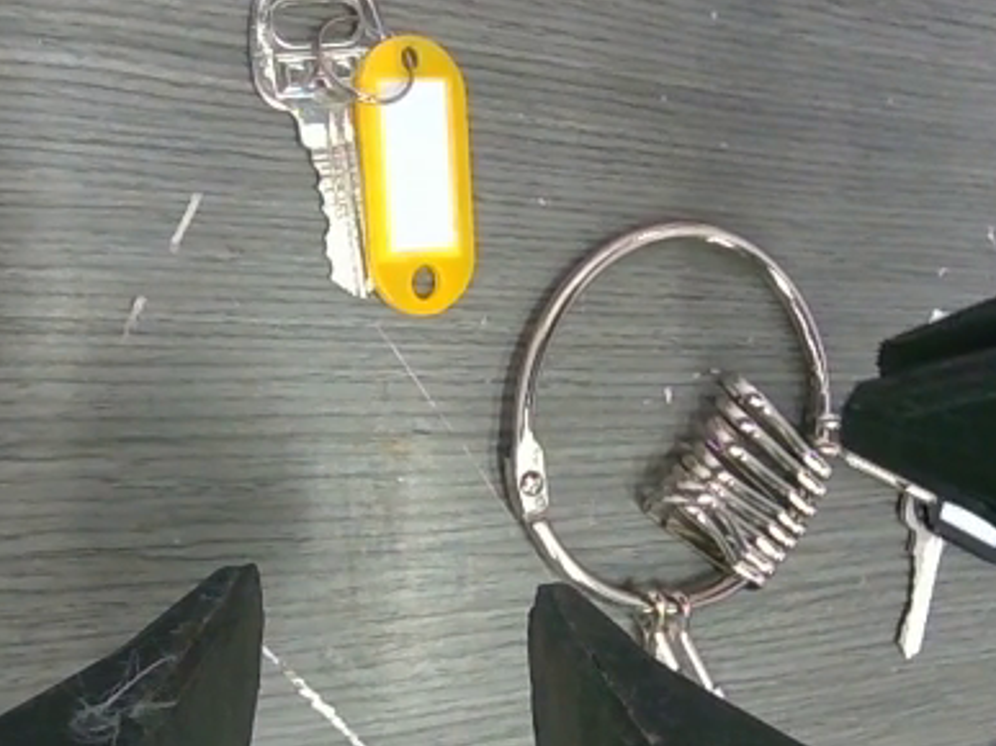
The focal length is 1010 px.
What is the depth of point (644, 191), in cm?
20.6
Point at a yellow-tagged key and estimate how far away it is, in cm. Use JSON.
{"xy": [410, 111], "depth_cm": 17.8}
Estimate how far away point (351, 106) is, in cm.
17.6
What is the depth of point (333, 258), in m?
0.181
